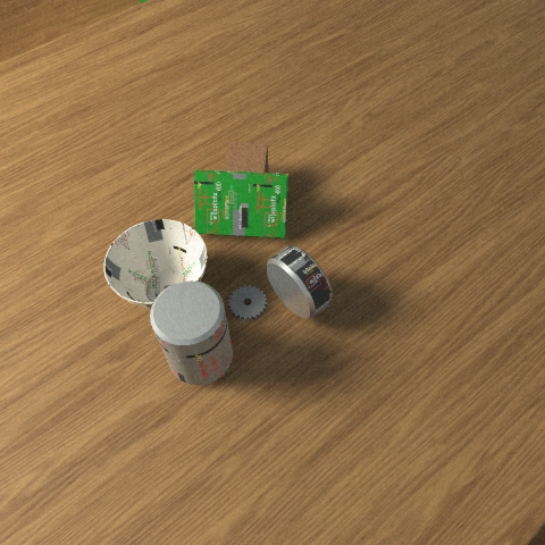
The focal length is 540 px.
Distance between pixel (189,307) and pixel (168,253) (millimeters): 165
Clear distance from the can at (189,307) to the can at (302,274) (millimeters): 80
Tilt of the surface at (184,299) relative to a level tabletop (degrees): 0
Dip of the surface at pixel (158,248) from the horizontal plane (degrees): 59
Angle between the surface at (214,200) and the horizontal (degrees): 53
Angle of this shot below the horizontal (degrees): 57
